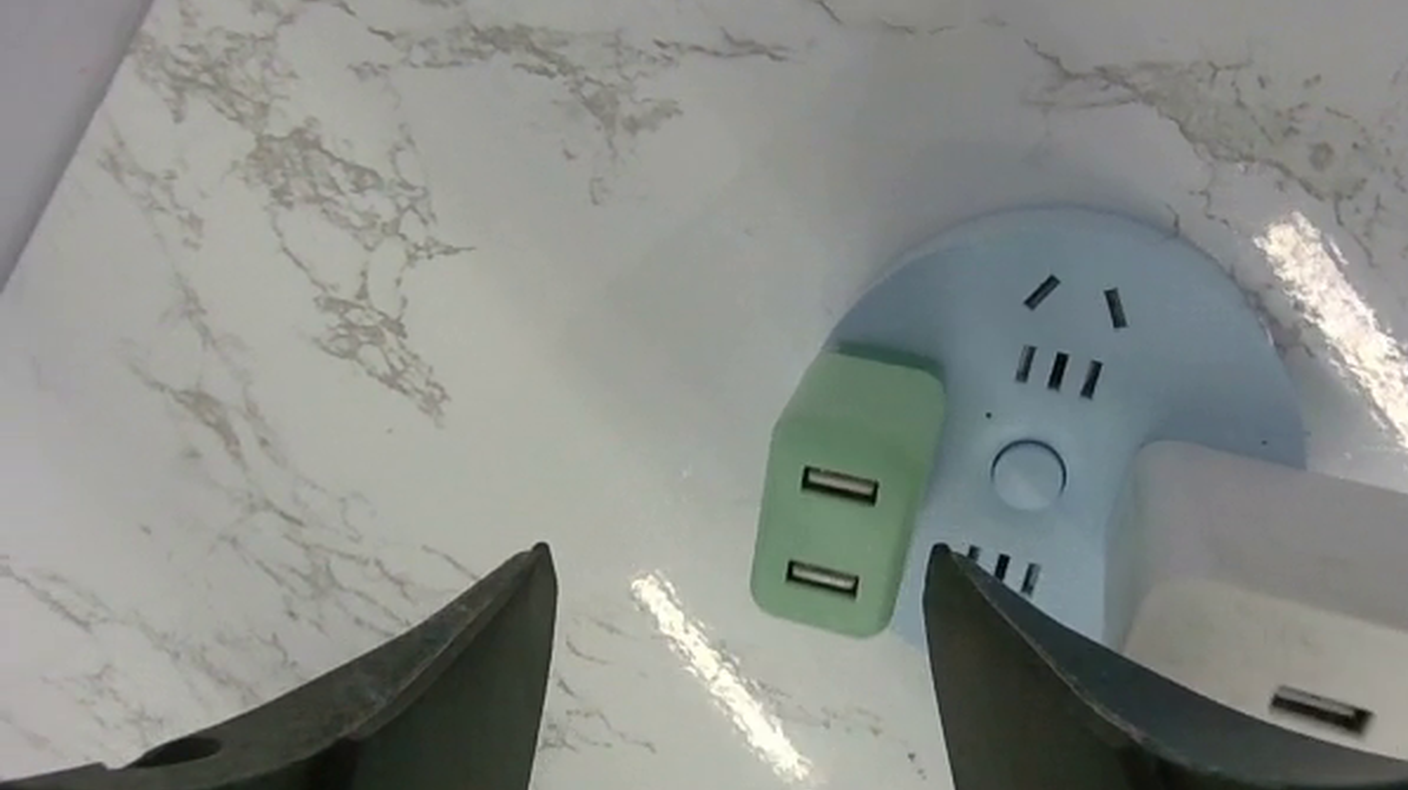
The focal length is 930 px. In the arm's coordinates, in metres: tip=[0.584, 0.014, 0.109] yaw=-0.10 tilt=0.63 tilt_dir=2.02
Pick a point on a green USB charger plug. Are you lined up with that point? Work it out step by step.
Green USB charger plug: pixel (862, 423)
Where the gripper would land if lowered straight down: (765, 540)
Gap right in the picture ~ 0.014 m
Gap up in the picture ~ 0.021 m
Picture right, in the arm's axes = (cos(yaw), sin(yaw)) = (cos(-0.10), sin(-0.10)) = (0.995, -0.100)
Picture up, in the arm's axes = (-sin(yaw), cos(yaw)) = (0.100, 0.995)
Move = gap right * picture right + gap up * picture up = 0.014 * (0.995, -0.100) + 0.021 * (0.100, 0.995) = (0.016, 0.019) m
Target = tip + move = (0.584, 0.014) + (0.016, 0.019) = (0.600, 0.033) m
Distance to move = sqrt(0.016**2 + 0.019**2) = 0.025 m
Lined up (within 0.02 m)? 0.025 >= 0.02, so no
